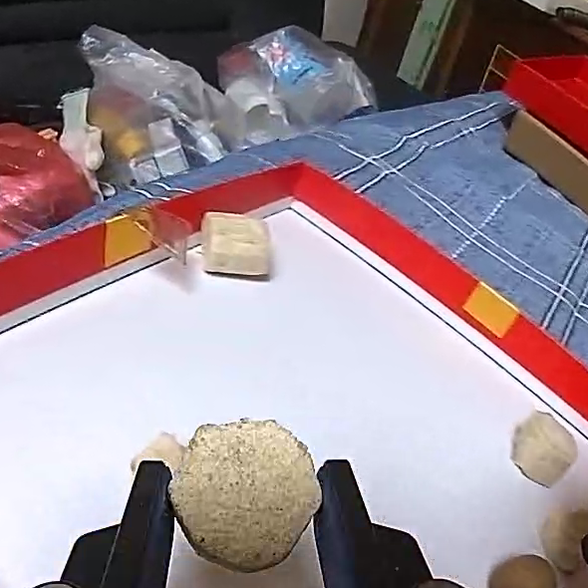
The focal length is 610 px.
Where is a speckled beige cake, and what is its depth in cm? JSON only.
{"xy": [245, 508], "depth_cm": 10.8}
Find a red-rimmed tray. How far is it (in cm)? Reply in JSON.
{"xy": [69, 307], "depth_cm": 22.8}
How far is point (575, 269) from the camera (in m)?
0.378
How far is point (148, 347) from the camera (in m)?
0.226
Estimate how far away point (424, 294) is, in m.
0.296
